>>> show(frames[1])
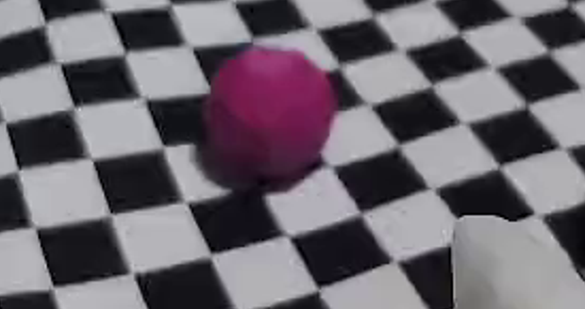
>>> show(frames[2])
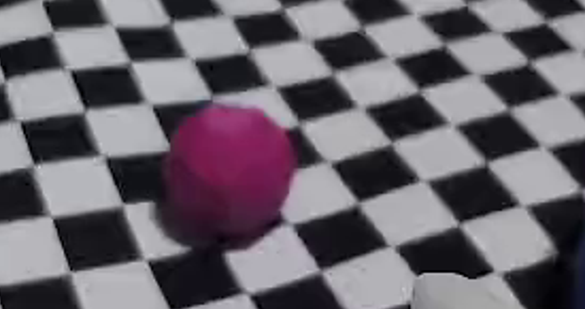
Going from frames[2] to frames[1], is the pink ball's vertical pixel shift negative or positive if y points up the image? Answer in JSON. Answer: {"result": "positive"}
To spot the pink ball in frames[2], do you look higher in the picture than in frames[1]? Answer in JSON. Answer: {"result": "no"}
